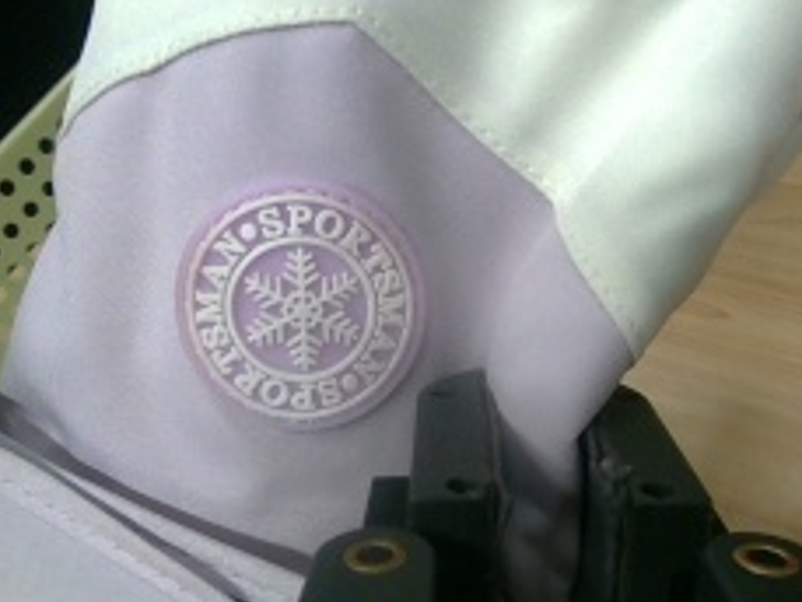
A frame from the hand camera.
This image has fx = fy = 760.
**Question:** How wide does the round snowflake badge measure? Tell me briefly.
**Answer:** Around 2.8 centimetres across.

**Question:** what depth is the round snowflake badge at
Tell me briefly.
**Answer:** Roughly 9.2 centimetres from the viewpoint.

